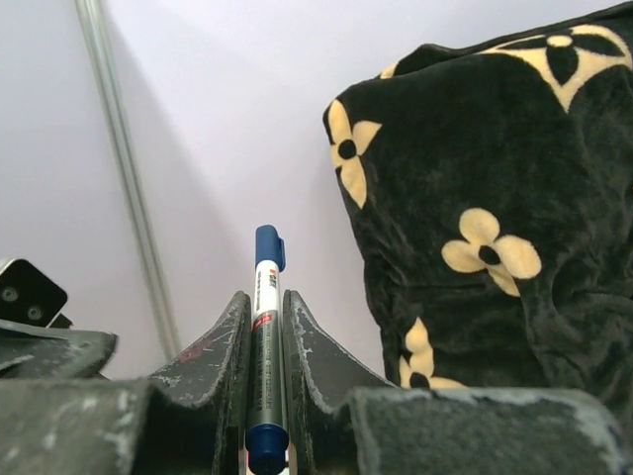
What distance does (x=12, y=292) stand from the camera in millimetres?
233

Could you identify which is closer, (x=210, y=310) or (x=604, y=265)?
(x=604, y=265)

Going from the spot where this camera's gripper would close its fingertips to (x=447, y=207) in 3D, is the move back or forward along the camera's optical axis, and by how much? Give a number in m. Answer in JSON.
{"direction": "forward", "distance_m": 0.348}

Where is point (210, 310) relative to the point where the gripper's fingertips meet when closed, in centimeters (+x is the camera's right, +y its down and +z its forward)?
(-22.1, 14.0, 78.5)

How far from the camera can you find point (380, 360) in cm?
82.4

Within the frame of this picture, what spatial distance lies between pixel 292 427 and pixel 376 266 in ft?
1.671

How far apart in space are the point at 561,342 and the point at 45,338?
45.5cm

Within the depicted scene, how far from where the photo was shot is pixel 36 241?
70.0 centimetres

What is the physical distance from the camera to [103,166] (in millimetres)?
841

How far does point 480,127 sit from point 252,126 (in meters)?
0.431

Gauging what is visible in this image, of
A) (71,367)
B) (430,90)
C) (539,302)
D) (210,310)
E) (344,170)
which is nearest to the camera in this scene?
(71,367)

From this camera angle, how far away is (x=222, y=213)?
857 millimetres

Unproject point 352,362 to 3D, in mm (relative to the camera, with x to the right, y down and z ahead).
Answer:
(7, 25, 88)

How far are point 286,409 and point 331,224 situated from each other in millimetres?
681

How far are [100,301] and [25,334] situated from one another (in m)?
0.755

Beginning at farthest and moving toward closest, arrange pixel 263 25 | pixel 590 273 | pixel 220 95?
pixel 220 95 → pixel 263 25 → pixel 590 273

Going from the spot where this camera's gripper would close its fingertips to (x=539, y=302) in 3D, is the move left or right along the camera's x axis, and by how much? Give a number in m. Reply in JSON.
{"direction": "right", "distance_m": 0.233}

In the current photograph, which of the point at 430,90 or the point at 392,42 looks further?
the point at 392,42

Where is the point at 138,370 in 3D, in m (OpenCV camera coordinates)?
(-0.390, 0.292, 0.906)

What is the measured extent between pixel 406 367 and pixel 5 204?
0.665m

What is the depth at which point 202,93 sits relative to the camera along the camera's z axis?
80.2 cm

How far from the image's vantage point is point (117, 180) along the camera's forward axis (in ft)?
2.859

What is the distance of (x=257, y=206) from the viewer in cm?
82.7

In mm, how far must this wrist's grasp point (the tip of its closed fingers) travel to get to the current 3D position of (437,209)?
392

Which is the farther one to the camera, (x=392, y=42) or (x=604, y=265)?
(x=392, y=42)

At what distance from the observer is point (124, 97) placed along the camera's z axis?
861 mm

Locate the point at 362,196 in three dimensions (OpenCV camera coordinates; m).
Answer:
(0.065, -0.059, 0.626)
